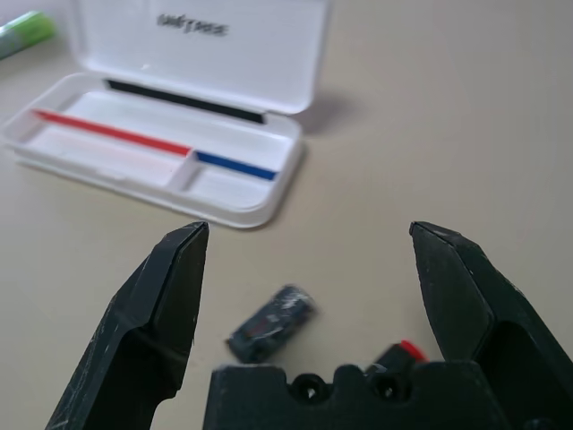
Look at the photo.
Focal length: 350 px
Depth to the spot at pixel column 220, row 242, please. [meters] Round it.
Maybe 0.20 m.

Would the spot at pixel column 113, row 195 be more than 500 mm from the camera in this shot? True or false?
False

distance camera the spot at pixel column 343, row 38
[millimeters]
Estimated at 330 mm.

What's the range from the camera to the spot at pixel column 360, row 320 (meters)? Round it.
The depth is 0.17 m.

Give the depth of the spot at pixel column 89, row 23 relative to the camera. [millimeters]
Roughly 269 mm from the viewpoint.

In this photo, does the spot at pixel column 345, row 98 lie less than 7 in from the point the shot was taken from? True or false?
False

